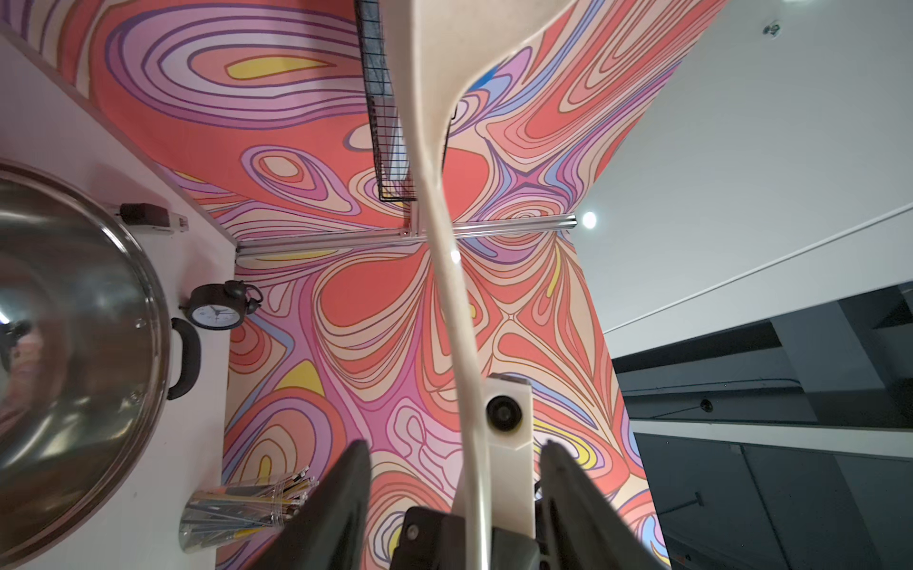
To line up with the steel pot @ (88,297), the gripper must shift left.
To be level with the steel pot, the gripper must still advance 8.4 inches.
